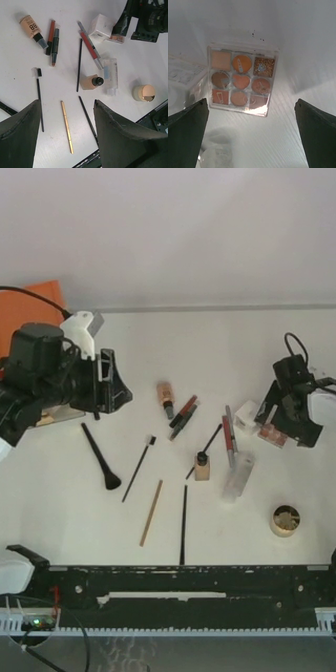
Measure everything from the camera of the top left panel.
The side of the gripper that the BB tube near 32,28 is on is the left.
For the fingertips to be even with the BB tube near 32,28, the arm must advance 11 inches.
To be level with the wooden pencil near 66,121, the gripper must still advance 4 inches.
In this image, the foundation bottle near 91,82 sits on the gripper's right.
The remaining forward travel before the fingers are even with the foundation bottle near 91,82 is 7 inches.
